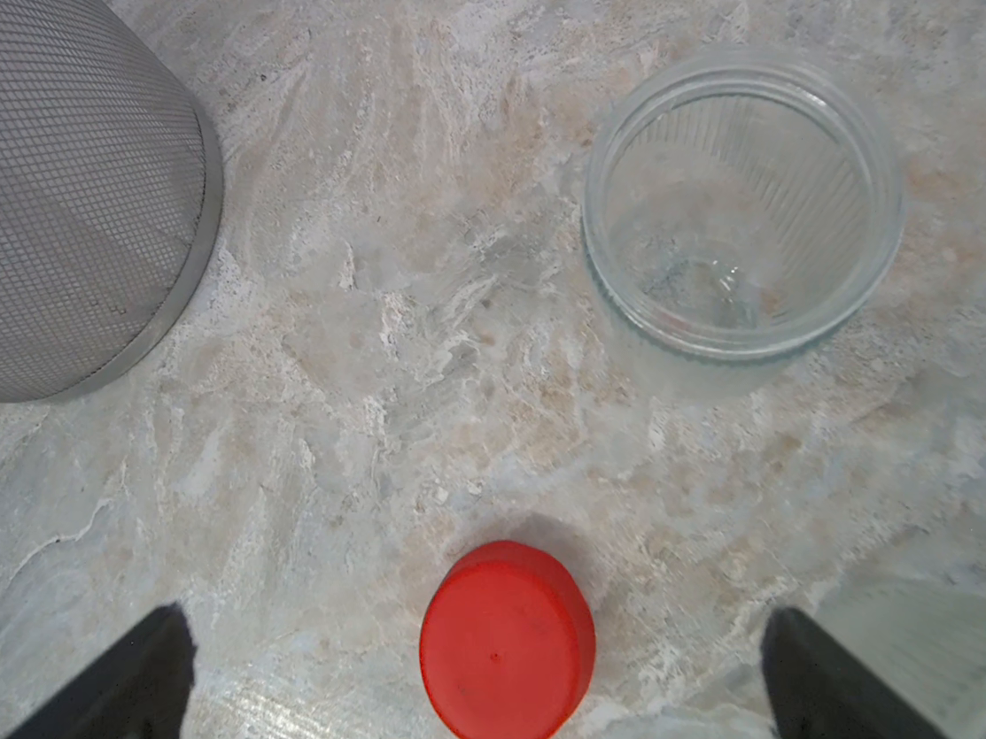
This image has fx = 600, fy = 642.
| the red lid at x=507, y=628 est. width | 2.6 in |
